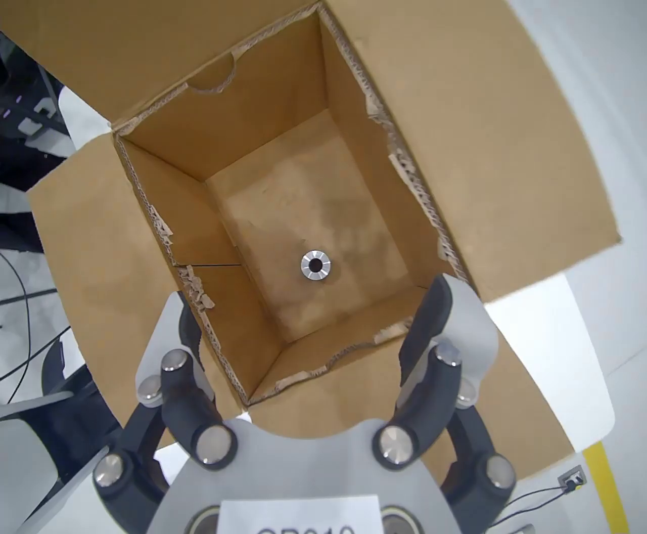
Prompt: In this picture, how far from the camera is the point at <529, 135>? (in centimeters) Number only.
Response: 18.2

Prompt: Say the depth of the point at <508, 316>. (in centimeters) Number only.
Response: 35.4

Prompt: Guess how far the point at <365, 322> is from the lens. (in centimeters) Number only.
Response: 29.3

